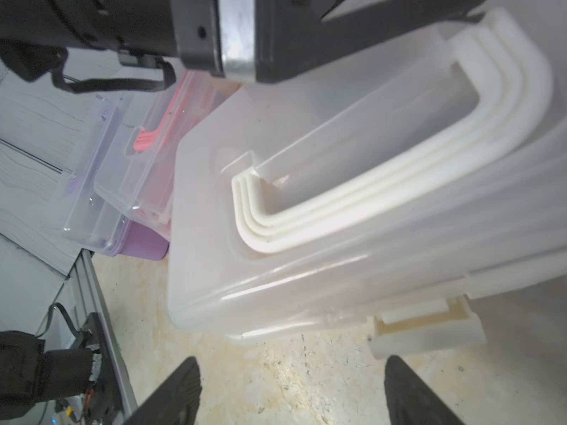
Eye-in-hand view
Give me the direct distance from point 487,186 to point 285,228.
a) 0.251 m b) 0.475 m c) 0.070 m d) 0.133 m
c) 0.070 m
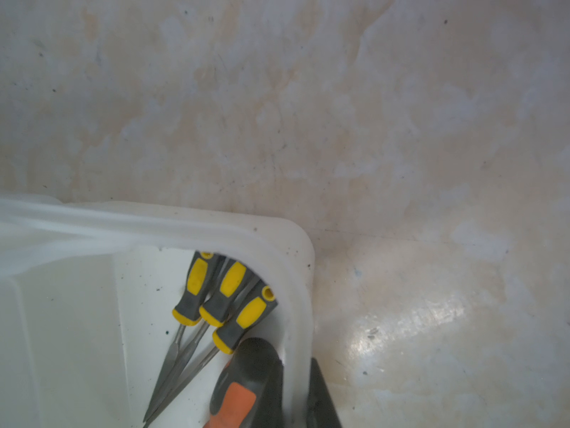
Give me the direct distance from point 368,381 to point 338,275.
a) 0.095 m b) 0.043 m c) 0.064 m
c) 0.064 m
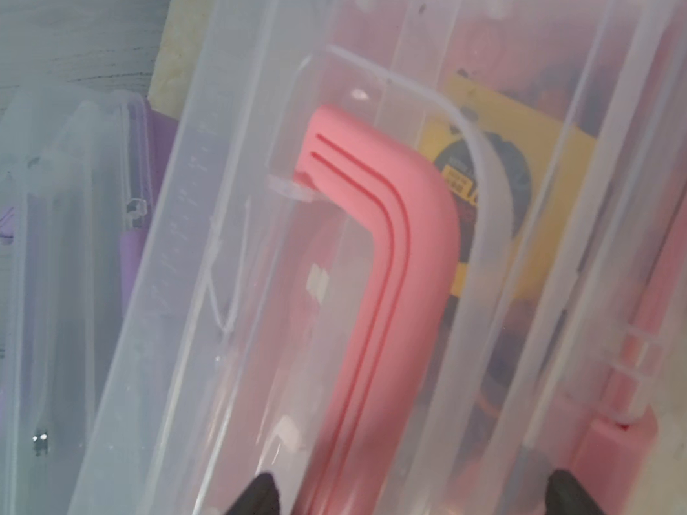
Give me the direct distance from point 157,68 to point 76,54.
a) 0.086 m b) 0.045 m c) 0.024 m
a) 0.086 m
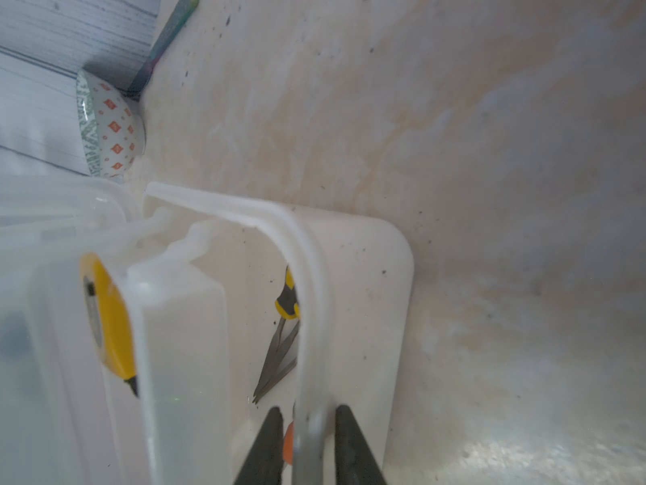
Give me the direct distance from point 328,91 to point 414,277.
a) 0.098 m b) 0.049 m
a) 0.098 m
